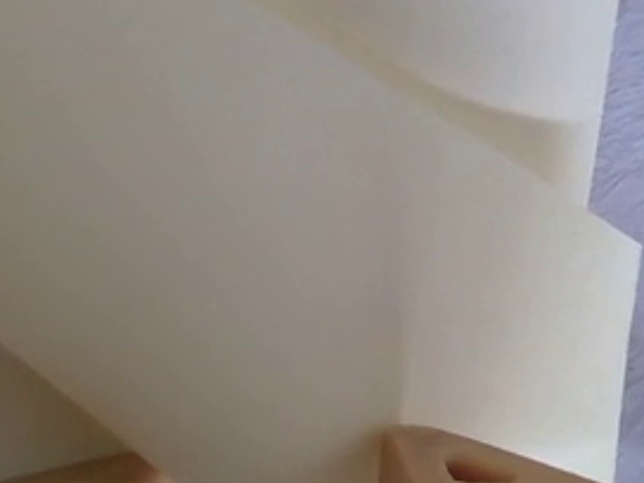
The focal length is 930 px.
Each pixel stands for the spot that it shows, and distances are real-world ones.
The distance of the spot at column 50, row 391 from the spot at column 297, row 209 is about 2.6 centimeters.
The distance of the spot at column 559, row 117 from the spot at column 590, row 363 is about 4.2 centimeters.
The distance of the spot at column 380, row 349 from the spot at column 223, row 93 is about 3.4 centimeters.
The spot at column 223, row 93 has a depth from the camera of 7.1 centimeters.
